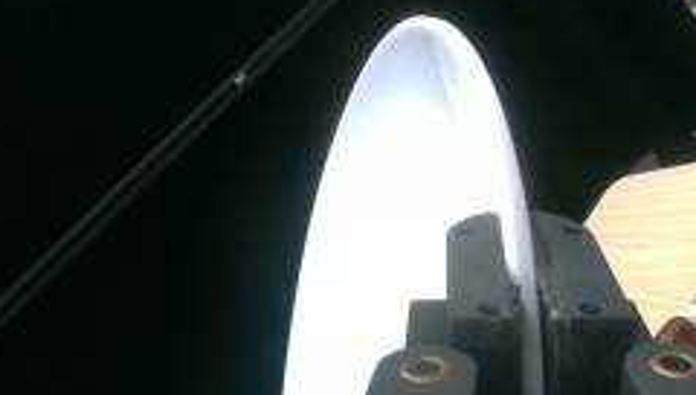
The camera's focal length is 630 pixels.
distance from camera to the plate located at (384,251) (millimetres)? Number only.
236
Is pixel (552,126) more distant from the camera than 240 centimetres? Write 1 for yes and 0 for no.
0
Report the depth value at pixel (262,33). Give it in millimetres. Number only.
1376
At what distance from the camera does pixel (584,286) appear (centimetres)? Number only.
7.9
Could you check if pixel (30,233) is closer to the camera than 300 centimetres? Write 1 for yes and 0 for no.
1
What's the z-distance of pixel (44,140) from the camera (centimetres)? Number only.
123.5
